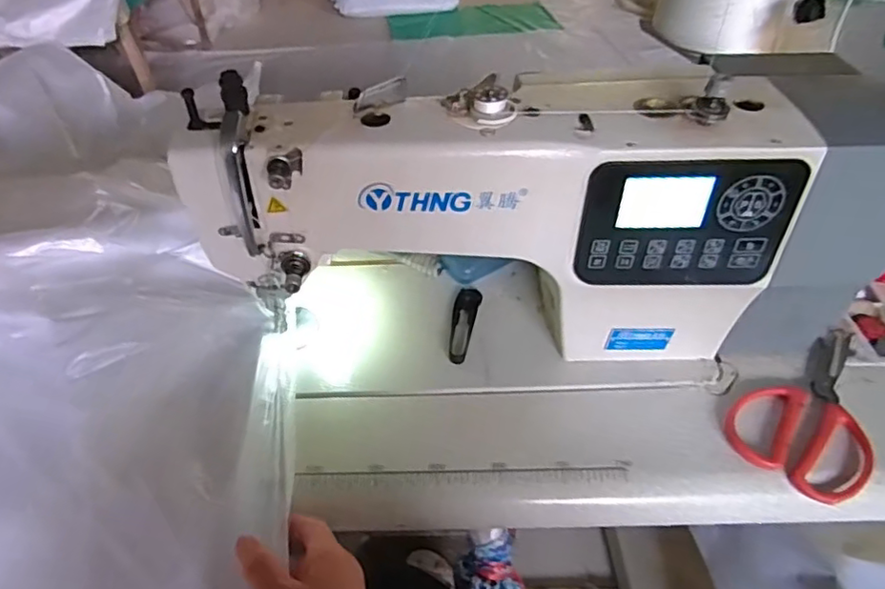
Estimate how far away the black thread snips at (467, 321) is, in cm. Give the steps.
Endpoints: (471, 287), (450, 362)
Physical size: about 7.8 cm
Apparent size = sqrt((471 - 450)^2 + (362 - 287)^2) = 78 px
Focal length: about 610 px
Depth = focal length * physical size / apparent size = 610 * 7.8 / 78 = 61.0 cm
